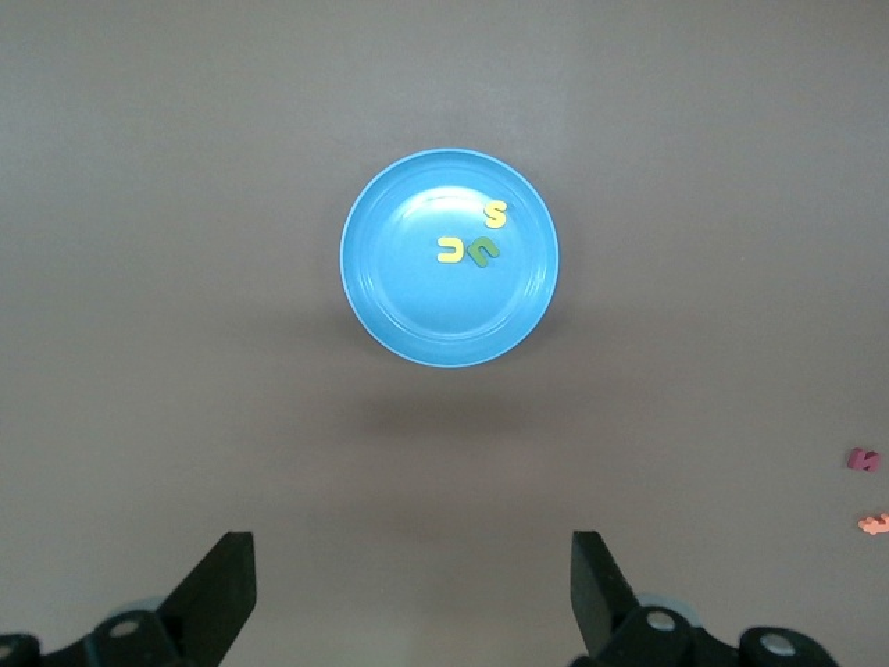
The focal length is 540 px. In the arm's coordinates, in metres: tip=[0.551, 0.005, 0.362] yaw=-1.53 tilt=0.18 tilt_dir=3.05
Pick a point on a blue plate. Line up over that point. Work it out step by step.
Blue plate: at (417, 306)
Spot straight below the gripper: (446, 306)
Offset right in the image ~ -0.027 m
Offset up in the image ~ 0.001 m
Image right, in the arm's axes = (cos(yaw), sin(yaw)) = (cos(-1.53), sin(-1.53)) = (0.041, -0.999)
Image up, in the arm's axes = (-sin(yaw), cos(yaw)) = (0.999, 0.041)
Move = offset right * image right + offset up * image up = -0.027 * (0.041, -0.999) + 0.001 * (0.999, 0.041) = (0.000, 0.027) m
New position = tip + move = (0.551, 0.005) + (0.000, 0.027) = (0.551, 0.032) m
Length of the move = sqrt(0.000**2 + 0.027**2) = 0.027 m
Lined up already (within 0.02 m)? 0.027 >= 0.02, so no
